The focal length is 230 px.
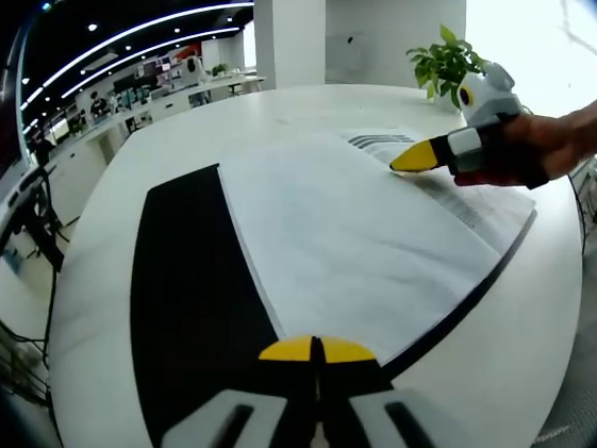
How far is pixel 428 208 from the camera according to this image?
19.3cm

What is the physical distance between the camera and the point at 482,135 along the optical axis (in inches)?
5.80

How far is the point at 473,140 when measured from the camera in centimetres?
15.1

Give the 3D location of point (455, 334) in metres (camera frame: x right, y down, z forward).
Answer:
(0.103, 0.072, 0.107)

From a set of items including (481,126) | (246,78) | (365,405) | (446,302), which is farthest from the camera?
(246,78)

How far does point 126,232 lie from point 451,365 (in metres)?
0.329

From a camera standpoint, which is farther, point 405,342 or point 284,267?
point 284,267

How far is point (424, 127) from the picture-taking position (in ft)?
1.410

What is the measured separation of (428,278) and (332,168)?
0.168 meters

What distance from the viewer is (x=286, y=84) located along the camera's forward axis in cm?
241.9

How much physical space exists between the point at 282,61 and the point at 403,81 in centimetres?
148.6

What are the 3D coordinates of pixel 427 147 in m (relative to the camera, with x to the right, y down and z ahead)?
(0.125, -0.078, 0.186)

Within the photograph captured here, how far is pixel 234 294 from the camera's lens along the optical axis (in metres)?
0.146

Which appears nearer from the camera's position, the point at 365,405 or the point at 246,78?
the point at 365,405

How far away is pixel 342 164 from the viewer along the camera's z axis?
26.4 centimetres

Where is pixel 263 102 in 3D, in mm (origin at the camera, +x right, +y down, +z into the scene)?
(-120, -396, 651)

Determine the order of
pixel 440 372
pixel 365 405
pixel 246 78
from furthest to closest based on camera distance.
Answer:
pixel 246 78 → pixel 440 372 → pixel 365 405

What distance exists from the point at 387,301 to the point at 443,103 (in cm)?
89.7

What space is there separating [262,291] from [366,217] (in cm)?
10.8

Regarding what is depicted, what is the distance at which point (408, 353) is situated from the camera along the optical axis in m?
0.104

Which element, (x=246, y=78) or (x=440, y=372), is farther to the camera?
(x=246, y=78)

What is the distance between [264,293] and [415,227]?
0.135 meters

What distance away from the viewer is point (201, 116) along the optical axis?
24.00 inches
